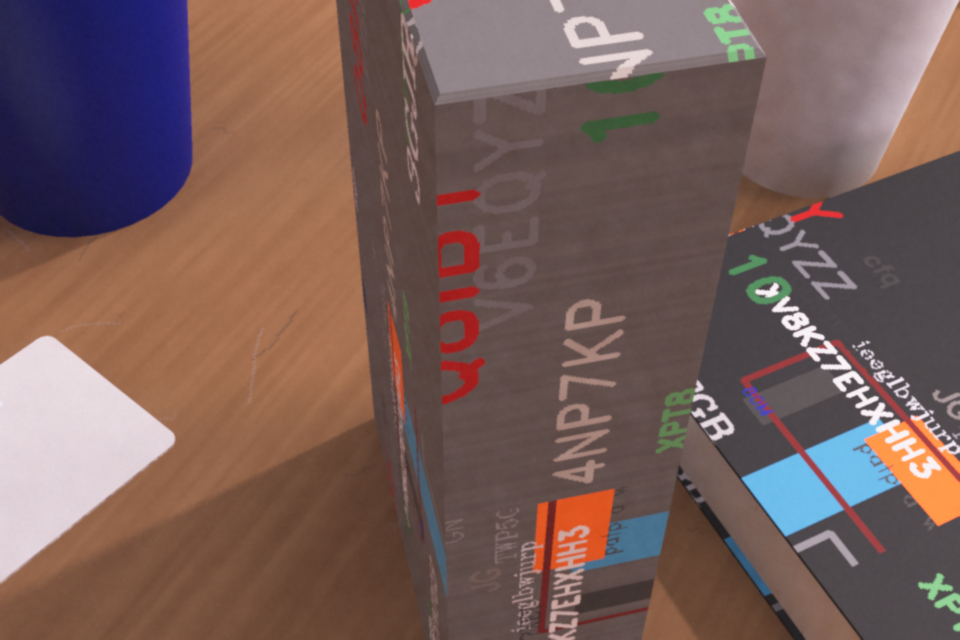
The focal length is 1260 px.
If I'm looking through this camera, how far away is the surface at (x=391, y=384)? About 25.2 cm.
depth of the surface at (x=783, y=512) Around 27.1 cm.
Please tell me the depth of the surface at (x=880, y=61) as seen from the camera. Its depth is about 33.2 cm.
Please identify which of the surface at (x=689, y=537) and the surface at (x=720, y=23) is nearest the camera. the surface at (x=720, y=23)
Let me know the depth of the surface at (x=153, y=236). Its depth is about 36.4 cm.
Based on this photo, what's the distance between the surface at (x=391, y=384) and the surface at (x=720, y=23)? It comes to 12.5 cm.
